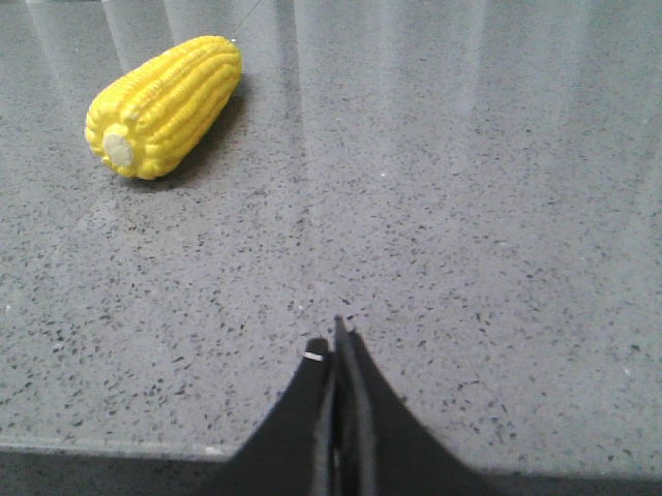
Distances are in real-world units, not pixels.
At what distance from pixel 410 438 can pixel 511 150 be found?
25.2 cm

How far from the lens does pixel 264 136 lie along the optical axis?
321mm

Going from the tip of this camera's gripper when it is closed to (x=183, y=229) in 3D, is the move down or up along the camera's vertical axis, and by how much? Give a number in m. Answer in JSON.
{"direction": "up", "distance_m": 0.035}

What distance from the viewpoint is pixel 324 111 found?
1.155 ft

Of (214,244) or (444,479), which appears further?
(214,244)

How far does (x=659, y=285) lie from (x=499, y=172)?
0.10 meters

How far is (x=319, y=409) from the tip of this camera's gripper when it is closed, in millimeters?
35

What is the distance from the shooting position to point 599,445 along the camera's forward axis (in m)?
0.15

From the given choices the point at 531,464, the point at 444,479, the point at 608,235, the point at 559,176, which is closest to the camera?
the point at 444,479

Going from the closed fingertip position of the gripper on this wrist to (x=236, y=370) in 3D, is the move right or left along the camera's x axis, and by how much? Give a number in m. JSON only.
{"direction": "left", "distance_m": 0.034}

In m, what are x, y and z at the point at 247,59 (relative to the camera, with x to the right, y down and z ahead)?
(-0.071, -0.157, 0.456)

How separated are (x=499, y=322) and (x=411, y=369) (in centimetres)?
4.0

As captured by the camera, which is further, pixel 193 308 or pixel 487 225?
pixel 487 225

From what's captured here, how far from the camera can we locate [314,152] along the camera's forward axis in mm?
301

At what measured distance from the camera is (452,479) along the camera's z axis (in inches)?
2.48

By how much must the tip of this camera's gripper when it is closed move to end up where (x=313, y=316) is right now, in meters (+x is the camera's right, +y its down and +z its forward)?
(-0.008, -0.002, 0.075)

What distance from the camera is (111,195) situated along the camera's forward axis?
0.883ft

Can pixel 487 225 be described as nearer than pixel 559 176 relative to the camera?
Yes

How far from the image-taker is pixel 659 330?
180 mm

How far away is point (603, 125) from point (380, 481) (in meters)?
0.32

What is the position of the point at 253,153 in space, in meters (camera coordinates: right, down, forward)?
(-0.044, -0.049, 0.303)

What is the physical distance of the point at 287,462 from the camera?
2.69 inches

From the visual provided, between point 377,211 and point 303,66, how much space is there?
23.4 cm

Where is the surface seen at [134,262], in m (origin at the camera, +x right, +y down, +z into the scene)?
(-0.084, 0.012, 0.222)

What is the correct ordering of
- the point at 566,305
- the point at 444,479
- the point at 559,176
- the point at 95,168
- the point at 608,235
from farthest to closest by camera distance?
the point at 95,168, the point at 559,176, the point at 608,235, the point at 566,305, the point at 444,479

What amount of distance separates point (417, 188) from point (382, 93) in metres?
0.14

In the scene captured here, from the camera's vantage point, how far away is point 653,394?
0.16m
